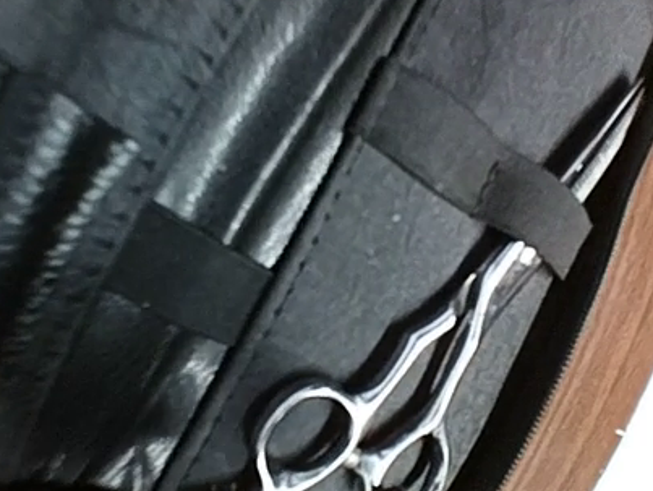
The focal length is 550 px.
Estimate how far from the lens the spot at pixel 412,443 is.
13.2 centimetres

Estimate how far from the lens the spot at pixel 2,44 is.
5.9 centimetres

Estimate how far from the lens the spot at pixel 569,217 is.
13.0 centimetres

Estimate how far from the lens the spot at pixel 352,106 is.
10.7 centimetres

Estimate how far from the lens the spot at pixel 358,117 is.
10.6 centimetres

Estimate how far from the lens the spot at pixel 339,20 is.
10.0 centimetres

